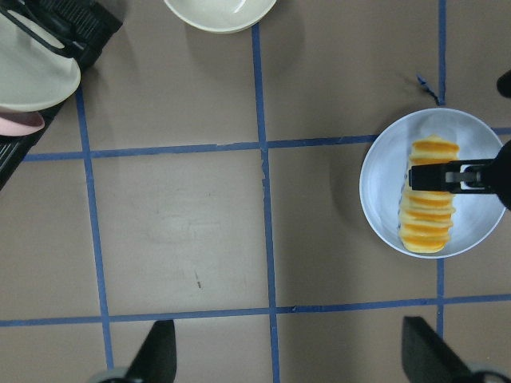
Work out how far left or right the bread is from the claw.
right 19.9 cm
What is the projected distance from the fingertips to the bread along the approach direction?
31.1 cm
